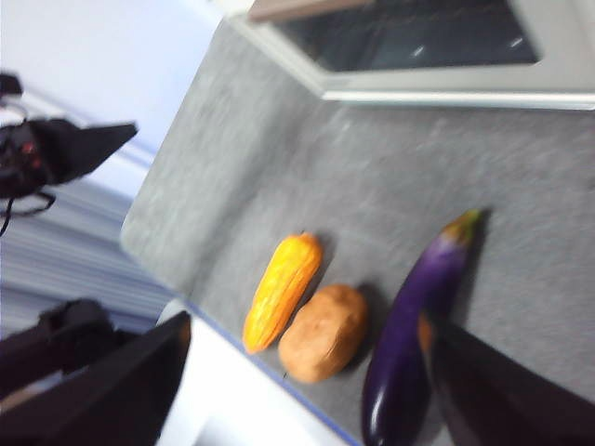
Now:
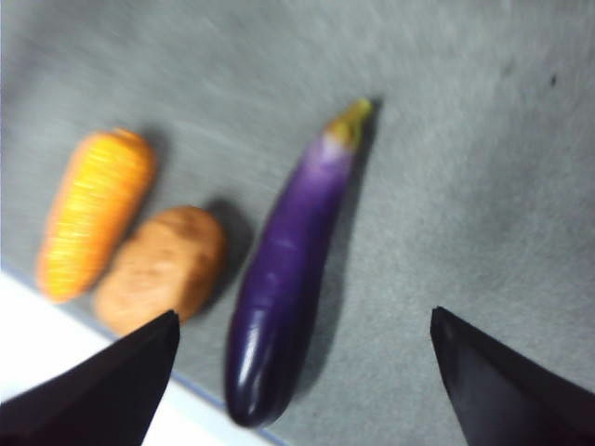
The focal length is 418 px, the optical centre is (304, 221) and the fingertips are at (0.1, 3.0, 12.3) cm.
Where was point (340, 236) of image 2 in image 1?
[458, 313]
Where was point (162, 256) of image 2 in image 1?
[324, 316]
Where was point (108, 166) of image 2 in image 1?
[293, 258]
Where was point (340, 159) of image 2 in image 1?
[453, 251]
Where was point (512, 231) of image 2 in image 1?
out of view
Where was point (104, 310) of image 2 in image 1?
[286, 353]
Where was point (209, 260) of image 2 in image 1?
[355, 322]
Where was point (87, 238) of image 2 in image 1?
[276, 306]
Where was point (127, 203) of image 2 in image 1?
[303, 283]
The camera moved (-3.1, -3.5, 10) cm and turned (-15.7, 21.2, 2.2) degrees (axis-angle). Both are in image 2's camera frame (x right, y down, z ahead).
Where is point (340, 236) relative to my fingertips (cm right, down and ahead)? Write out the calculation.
Match in image 1: (458, 313)
Lens distortion: small
Without the rotation = (458, 313) rotated by (15.7, -21.2, -2.2) degrees = (296, 191)
Shift in y = 191 - 236 = -45 px
Pixels from centre = 191 - 221 = -30 px
Depth = (focal length * move down - pixels from centre * move ahead) / shift = (418 * (-3.5) - (-30) * 10) / (-45) = (-1463 - (-300)) / (-45) = -1163 / (-45) = 25.8 cm
Right of the camera = (x - centre x) * depth / focal length = (340 - 304) * 25.8 / 418 = 2.2 cm
Down from the camera = (y - centre y) * depth / focal length = (236 - 221) * 25.8 / 418 = 0.9 cm
From the fingertips = (right, down, depth) - fingertips = (2.2, 0.9, 25.8) - (0.1, 3.0, 12.3) = (2.1, -2.1, 13.5) cm
Between the fingers? no
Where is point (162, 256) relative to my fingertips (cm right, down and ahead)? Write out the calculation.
Match in image 1: (324, 316)
Lens distortion: small
Without the rotation = (324, 316) rotated by (15.7, -21.2, -2.2) degrees = (167, 203)
Shift in y = 203 - 256 = -53 px
Pixels from centre = 203 - 221 = -18 px
Depth = (focal length * move down - pixels from centre * move ahead) / shift = (418 * (-3.5) - (-18) * 10) / (-53) = (-1463 - (-180)) / (-53) = -1283 / (-53) = 24.2 cm
Right of the camera = (x - centre x) * depth / focal length = (162 - 304) * 24.2 / 418 = -8.2 cm
Down from the camera = (y - centre y) * depth / focal length = (256 - 221) * 24.2 / 418 = 2.0 cm
From the fingertips = (right, down, depth) - fingertips = (-8.2, 2.0, 24.2) - (0.1, 3.0, 12.3) = (-8.3, -1.0, 11.9) cm
Between the fingers? no
